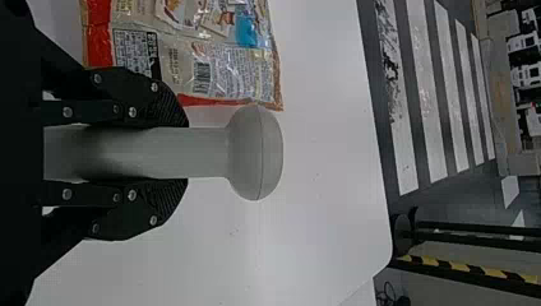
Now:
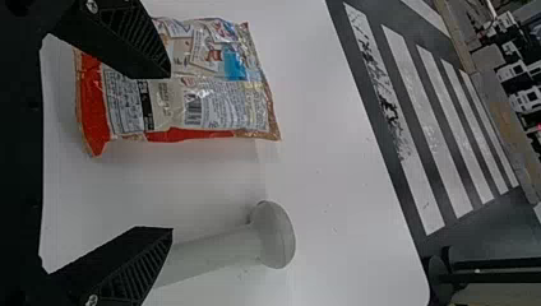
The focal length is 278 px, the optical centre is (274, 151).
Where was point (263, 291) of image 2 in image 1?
[250, 247]
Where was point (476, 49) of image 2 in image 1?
[494, 12]
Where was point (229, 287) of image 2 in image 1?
[221, 243]
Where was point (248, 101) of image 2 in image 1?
[256, 71]
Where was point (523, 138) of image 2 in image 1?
[512, 113]
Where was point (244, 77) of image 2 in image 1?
[254, 44]
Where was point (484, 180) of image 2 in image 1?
[464, 150]
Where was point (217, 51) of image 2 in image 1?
[230, 14]
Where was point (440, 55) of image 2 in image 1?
[456, 15]
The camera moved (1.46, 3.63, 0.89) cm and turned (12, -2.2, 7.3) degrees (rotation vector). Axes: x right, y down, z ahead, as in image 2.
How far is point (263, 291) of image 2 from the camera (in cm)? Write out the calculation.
In image 1: (250, 247)
Lens distortion: small
With the camera's turn undone = (250, 247) rotated by (-12, 2.2, -7.3) degrees = (276, 320)
Disparity in y = 320 - 291 = 29 px
Pixels from centre = 320 - 151 = 169 px
Depth = (focal length * move down - pixels from centre * move ahead) / disparity = (278 * 3.63 - 169 * 0.89) / 29 = (1009.14 - 150.41) / 29 = 858.73 / 29 = 29.6 cm
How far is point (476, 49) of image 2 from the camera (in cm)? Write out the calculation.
In image 1: (494, 12)
Lens distortion: small
With the camera's turn undone = (494, 12) rotated by (-12, 2.2, -7.3) degrees = (477, 51)
Disparity in y = 51 - 49 = 2 px, too small to triangulate
Depth ≈ 539.1 cm
